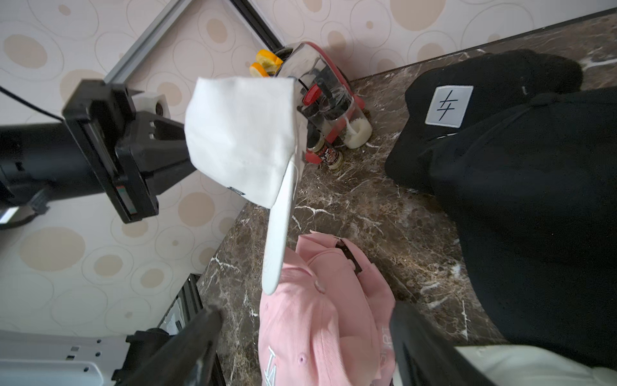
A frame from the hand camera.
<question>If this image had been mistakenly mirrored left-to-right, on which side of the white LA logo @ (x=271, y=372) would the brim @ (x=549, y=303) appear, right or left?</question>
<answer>Left.</answer>
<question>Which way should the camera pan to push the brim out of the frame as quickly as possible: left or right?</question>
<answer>Left.</answer>
